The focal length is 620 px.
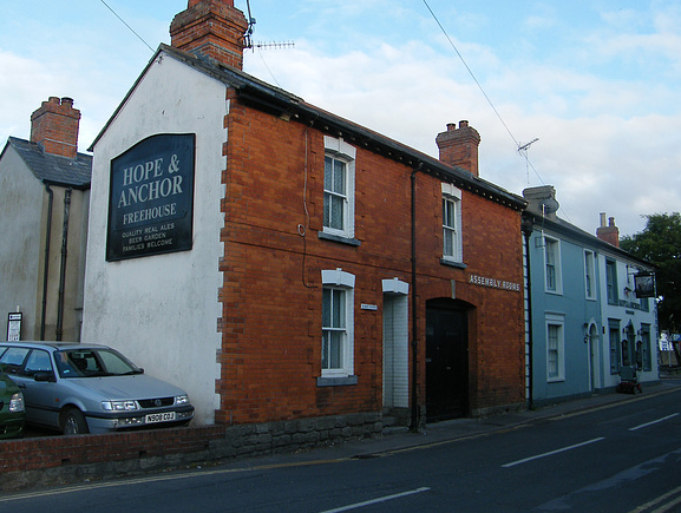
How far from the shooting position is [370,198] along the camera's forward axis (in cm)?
1433

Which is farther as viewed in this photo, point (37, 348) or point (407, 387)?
point (407, 387)

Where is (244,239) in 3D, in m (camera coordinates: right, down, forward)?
(-1.73, -0.30, 11.26)

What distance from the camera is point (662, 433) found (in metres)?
13.9

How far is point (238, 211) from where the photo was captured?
11.2 meters

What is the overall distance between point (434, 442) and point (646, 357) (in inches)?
903

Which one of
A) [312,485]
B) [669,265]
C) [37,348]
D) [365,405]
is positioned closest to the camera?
[312,485]

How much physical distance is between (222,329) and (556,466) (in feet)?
19.3

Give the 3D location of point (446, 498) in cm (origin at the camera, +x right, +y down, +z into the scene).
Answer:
(129, 293, 756)

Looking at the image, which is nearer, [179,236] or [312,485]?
[312,485]

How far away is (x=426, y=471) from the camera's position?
9538 millimetres

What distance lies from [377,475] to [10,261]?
45.2 ft

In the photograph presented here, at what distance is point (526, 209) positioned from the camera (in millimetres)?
21117

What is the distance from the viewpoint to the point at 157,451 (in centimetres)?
945

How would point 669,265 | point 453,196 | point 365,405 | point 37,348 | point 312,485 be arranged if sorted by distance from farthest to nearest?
point 669,265, point 453,196, point 365,405, point 37,348, point 312,485

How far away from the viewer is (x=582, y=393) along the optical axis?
2357cm

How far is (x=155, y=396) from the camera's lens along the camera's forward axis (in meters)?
9.97

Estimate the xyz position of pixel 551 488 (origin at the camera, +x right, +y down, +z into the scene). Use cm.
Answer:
(277, 304, 817)

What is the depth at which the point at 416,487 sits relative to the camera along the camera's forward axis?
8.22 metres

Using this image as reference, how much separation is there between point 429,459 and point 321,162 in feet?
20.8

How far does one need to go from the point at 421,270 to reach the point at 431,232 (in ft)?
3.85

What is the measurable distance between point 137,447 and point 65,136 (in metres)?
13.5

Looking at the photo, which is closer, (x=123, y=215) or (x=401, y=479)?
(x=401, y=479)
